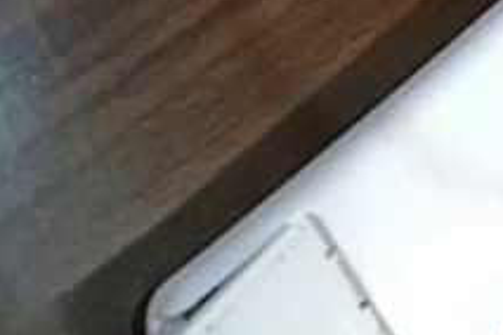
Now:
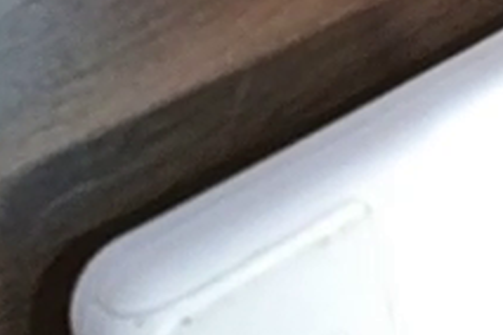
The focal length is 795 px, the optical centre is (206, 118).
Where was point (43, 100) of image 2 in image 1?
[158, 184]
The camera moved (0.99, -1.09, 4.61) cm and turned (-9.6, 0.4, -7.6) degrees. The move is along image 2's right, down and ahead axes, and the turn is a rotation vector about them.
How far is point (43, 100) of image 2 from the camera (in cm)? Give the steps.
Match in image 1: (158, 184)
Lens distortion: small
Corrected for the turn = (158, 184) rotated by (9.6, -0.4, 7.6) degrees = (153, 44)
Disparity in x = 153 - 43 = 110 px
Pixels from centre = 153 - 206 = -53 px
Depth = (focal length * move right - pixels from centre * move ahead) / disparity = (795 * 0.99 - (-53) * 4.61) / 110 = (787.05 - (-244.33)) / 110 = 1031.38 / 110 = 9.4 cm
